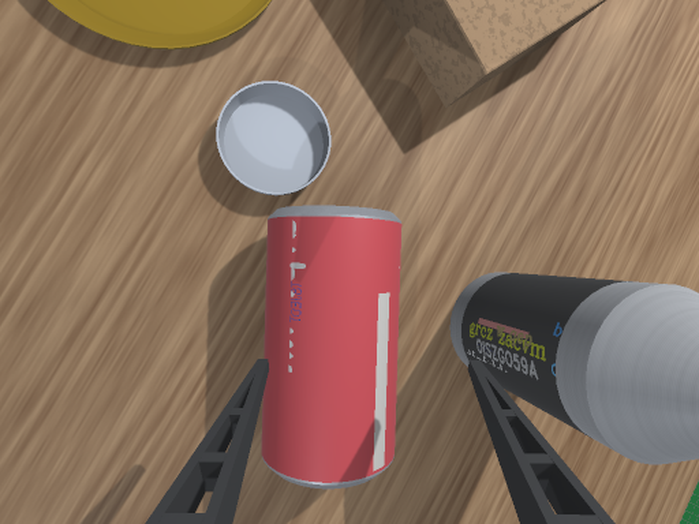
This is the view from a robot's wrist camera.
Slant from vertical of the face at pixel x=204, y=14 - 90 deg
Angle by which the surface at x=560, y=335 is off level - 89 deg
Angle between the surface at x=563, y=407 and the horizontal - 90 deg
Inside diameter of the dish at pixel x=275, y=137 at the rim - 5.7cm
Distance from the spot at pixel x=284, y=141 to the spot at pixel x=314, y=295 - 10.1cm
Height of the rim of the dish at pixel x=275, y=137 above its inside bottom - 1.2cm
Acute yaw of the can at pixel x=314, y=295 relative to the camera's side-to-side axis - 88 deg
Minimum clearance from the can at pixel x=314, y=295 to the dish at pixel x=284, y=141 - 1.1cm
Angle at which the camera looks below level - 78 deg
